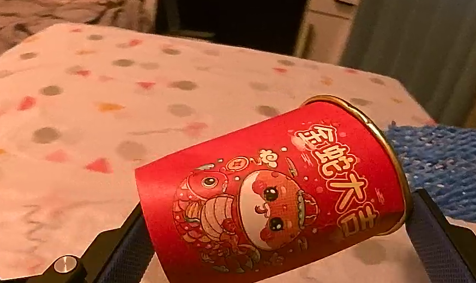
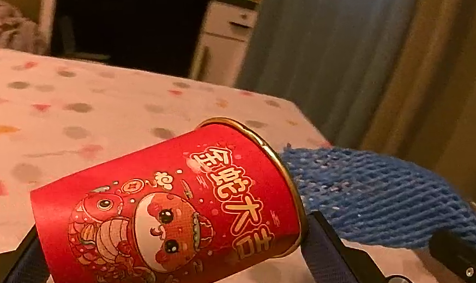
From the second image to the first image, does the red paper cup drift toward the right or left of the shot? right
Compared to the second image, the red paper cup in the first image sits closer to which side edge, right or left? right
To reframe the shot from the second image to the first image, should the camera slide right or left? left
